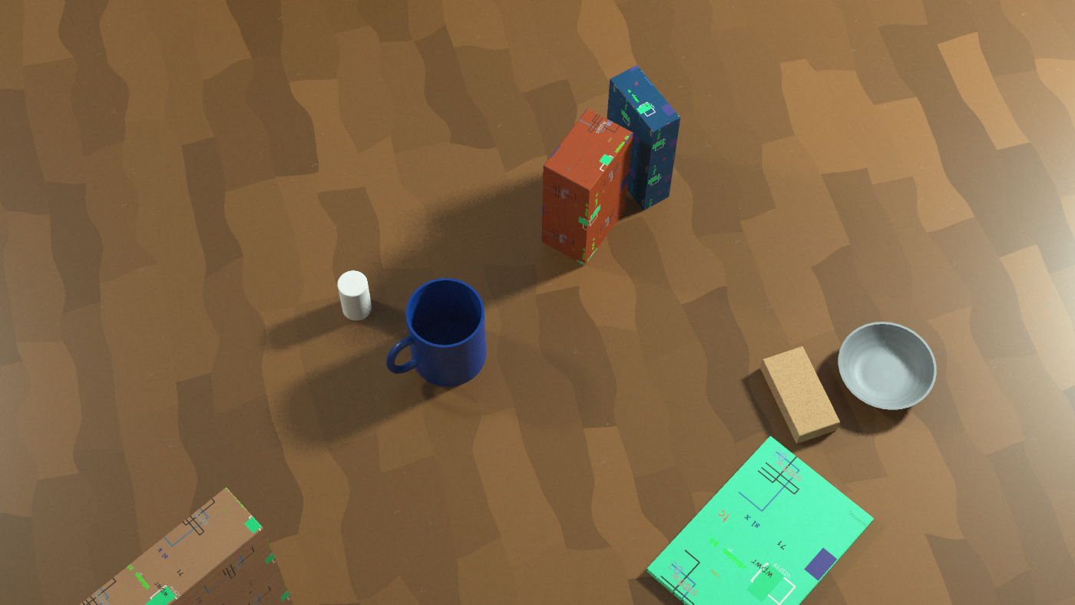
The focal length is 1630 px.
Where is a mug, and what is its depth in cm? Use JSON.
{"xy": [443, 324], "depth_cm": 196.8}
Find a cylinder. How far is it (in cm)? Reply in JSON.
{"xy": [354, 295], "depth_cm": 192.0}
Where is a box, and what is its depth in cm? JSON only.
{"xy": [648, 134], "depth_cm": 191.5}
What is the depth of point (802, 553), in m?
1.825
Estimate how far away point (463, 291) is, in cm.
189.7
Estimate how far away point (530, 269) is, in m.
2.010
